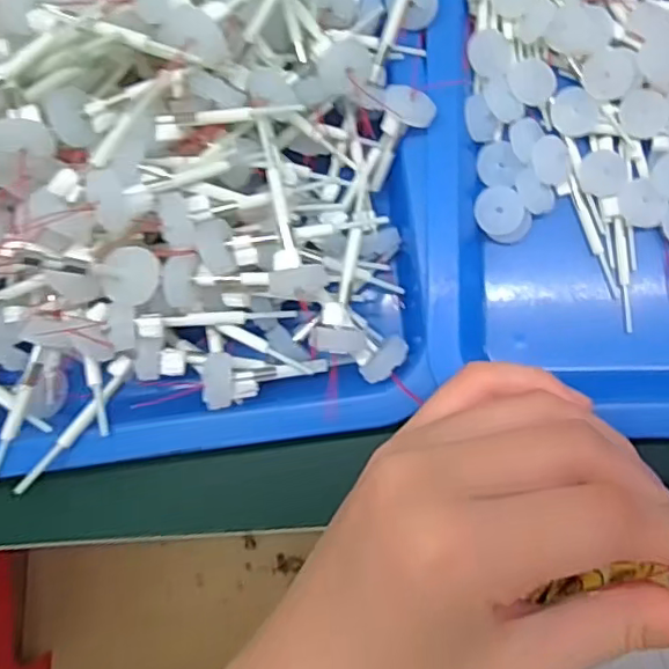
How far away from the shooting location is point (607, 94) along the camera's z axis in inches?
10.04

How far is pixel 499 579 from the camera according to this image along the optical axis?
149 millimetres

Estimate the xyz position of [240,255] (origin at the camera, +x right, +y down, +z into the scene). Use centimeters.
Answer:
(-3.2, -3.3, 25.6)

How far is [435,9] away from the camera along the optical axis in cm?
25.5

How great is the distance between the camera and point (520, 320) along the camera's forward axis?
0.280 m

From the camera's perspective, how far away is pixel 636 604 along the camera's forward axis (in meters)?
0.168

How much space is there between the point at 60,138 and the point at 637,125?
22.7 cm

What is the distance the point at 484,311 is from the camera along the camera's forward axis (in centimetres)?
28.0

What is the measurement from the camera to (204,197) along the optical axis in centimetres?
25.1

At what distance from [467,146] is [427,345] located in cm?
8.9

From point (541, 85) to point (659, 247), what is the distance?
8.9 centimetres

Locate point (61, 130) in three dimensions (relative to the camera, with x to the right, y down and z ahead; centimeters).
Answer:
(-9.4, -7.6, 24.9)

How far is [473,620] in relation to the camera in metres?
0.151

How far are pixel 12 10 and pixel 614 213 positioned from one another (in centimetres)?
23.7

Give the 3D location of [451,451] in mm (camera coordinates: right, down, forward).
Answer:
(31, 27, 164)

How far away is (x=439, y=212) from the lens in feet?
0.853
